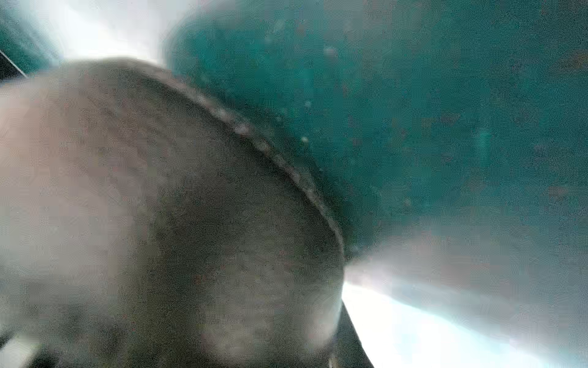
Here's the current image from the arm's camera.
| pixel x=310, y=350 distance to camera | 62 mm |
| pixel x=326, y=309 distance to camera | 70 mm |
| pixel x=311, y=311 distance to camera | 65 mm |
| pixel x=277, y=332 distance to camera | 59 mm |
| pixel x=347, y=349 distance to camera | 63 mm |
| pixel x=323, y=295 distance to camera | 69 mm |
